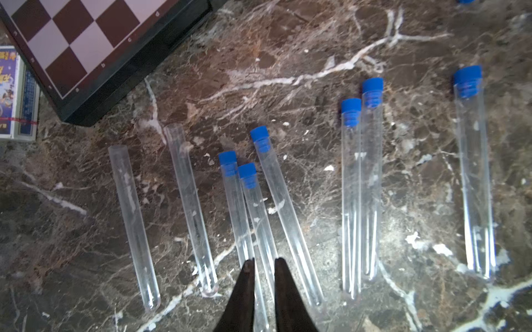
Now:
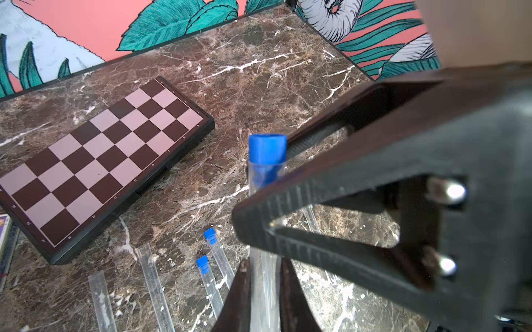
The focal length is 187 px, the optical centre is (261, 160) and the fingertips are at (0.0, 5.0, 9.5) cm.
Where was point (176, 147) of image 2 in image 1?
out of view
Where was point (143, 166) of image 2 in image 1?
out of view
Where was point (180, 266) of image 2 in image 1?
[220, 168]
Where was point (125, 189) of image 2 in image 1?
[143, 28]
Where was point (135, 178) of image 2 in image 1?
[158, 10]
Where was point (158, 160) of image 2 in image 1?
out of view
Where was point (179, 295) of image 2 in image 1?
[216, 204]
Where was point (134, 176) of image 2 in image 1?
[156, 7]
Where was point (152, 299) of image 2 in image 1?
[183, 199]
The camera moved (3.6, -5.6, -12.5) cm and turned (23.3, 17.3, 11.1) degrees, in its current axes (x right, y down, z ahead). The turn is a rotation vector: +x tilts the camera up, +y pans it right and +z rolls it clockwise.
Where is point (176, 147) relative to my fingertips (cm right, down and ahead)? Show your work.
In image 1: out of view, so can't triangulate
Depth by eye ≈ 31.0 cm
Right of the camera = (x - centre x) * depth / focal length = (176 - 261) * 31.0 / 187 = -14.1 cm
Down from the camera = (y - centre y) * depth / focal length = (147 - 160) * 31.0 / 187 = -2.2 cm
From the fingertips = (right, down, depth) - fingertips = (-14.1, -2.2, 31.0) - (0.0, 5.0, 9.5) = (-14.1, -7.2, 21.5) cm
If I closed now, would that point be between the fingertips? no
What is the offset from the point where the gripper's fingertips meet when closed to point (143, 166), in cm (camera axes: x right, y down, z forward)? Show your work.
In image 1: out of view, so can't triangulate
Depth by eye ≈ 28.9 cm
Right of the camera = (x - centre x) * depth / focal length = (143 - 261) * 28.9 / 187 = -18.2 cm
Down from the camera = (y - centre y) * depth / focal length = (166 - 160) * 28.9 / 187 = 0.9 cm
From the fingertips = (right, down, depth) - fingertips = (-18.2, 0.9, 28.9) - (0.0, 5.0, 9.5) = (-18.2, -4.1, 19.4) cm
If I closed now, would that point be between the fingertips? no
